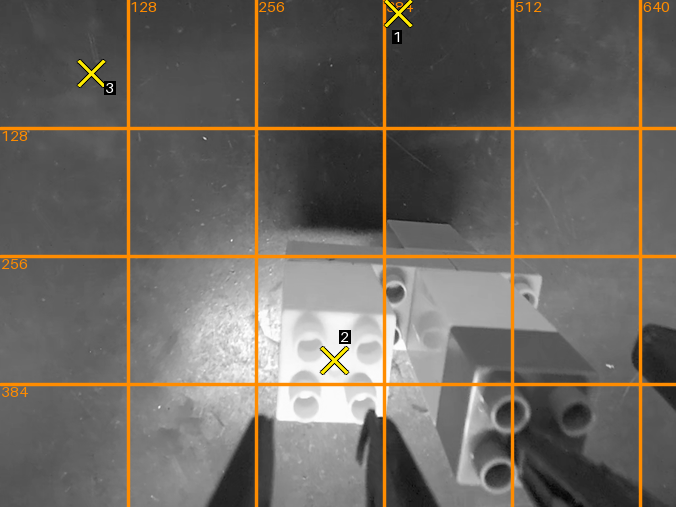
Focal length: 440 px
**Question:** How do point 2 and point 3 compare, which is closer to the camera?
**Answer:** point 2

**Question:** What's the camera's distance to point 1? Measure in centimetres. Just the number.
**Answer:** 18.4

